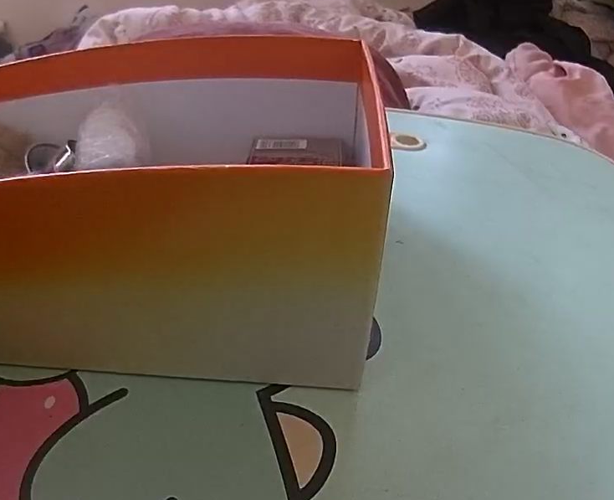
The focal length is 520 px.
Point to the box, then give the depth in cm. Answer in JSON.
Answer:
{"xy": [143, 281], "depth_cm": 13.0}

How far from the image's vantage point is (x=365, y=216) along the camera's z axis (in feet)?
0.38

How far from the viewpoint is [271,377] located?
15.3 centimetres

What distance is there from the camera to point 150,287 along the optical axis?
13.1 cm

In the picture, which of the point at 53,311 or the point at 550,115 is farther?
the point at 550,115

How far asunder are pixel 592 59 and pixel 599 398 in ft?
3.57

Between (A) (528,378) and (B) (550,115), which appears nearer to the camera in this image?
(A) (528,378)

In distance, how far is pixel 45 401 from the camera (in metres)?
0.15

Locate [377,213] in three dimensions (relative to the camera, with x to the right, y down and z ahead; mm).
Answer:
(16, -8, 114)

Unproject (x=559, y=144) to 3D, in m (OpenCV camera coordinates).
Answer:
(0.178, -0.085, 0.334)

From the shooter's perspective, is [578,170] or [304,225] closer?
[304,225]

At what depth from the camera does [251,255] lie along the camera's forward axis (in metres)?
0.12

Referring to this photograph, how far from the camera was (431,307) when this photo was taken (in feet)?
0.62

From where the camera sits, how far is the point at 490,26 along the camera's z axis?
1.06 metres

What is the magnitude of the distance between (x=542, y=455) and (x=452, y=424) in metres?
0.03

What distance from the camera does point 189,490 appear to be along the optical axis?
125mm

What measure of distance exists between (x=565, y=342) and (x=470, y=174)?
12.9 cm

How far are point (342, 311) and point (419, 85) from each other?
0.55m
